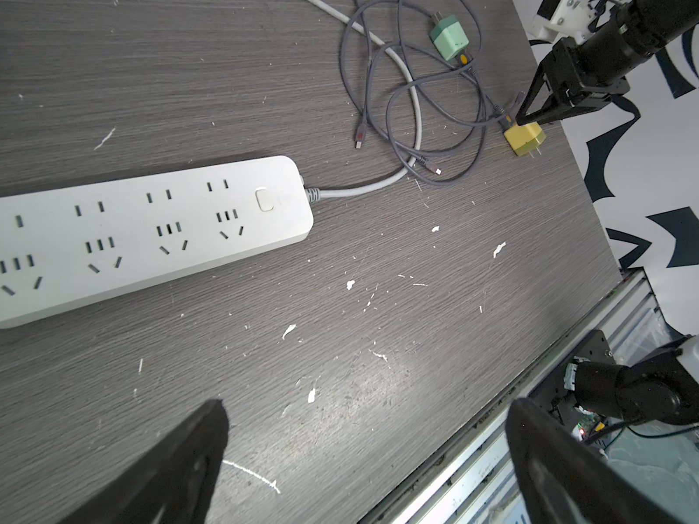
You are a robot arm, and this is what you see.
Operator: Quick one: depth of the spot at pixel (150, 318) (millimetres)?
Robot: 238 millimetres
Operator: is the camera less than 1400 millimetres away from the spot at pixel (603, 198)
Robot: Yes
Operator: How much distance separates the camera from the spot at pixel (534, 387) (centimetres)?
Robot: 38.3 centimetres
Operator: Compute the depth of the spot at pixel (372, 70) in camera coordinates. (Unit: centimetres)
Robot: 36.3 centimetres
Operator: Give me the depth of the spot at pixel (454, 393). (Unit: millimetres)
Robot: 342 millimetres
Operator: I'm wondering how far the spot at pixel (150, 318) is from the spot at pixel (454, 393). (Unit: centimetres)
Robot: 31.5 centimetres
